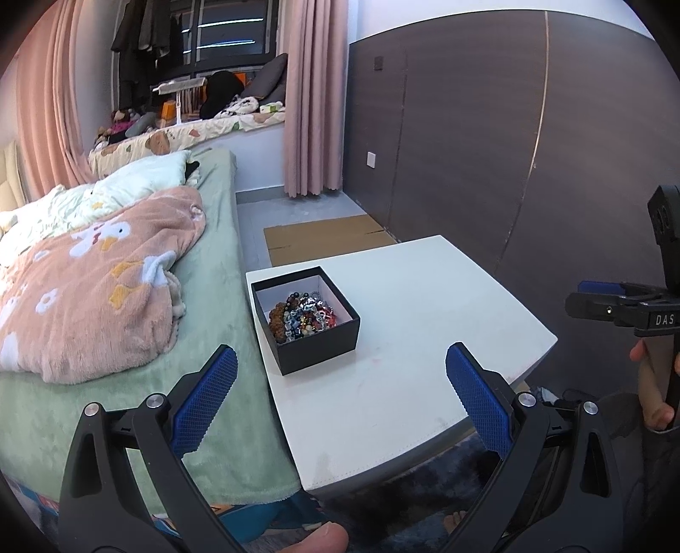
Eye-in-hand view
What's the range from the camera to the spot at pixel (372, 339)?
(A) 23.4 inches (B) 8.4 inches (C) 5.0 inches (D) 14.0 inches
D
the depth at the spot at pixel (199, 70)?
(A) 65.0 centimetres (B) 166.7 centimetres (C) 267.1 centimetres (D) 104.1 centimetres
B
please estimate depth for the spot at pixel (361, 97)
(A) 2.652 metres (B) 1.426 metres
B
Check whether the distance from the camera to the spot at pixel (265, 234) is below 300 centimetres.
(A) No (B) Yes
B
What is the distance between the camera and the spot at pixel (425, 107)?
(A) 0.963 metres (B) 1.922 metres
A
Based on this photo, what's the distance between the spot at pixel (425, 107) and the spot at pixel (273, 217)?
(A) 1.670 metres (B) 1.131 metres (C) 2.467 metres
B
